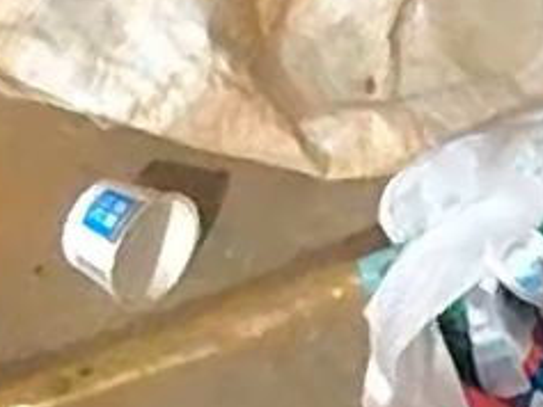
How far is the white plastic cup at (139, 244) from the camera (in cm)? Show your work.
Edges: (59, 241), (200, 241)
Physical size ≈ 9.3 cm
Size in the image = 200 − 59 = 141 px
Focal length ≈ 1300 px
Distance = focal length × physical size ÷ size in the image = 1300 × 9.3 ÷ 141 = 85.7 cm
